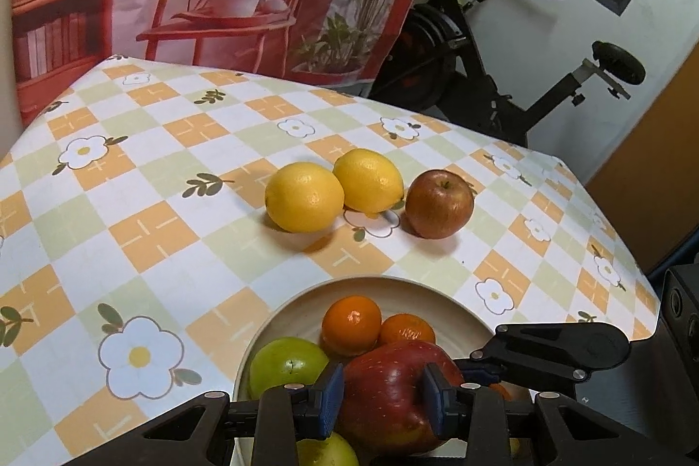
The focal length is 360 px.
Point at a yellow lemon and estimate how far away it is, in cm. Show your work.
Location: (303, 197)
Endpoints: (304, 162), (304, 232)
Size in the image = 232 - 162 = 70 px
Physical size ≈ 5.2 cm
Distance from the camera = focal length × physical size / size in the image = 360 × 5.2 / 70 = 26.7 cm
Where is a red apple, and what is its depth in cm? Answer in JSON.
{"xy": [381, 413], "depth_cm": 15.0}
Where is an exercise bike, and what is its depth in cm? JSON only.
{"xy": [418, 76], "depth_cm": 126.8}
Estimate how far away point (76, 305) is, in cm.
17.6
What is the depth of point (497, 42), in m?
1.244
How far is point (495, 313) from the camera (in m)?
0.315
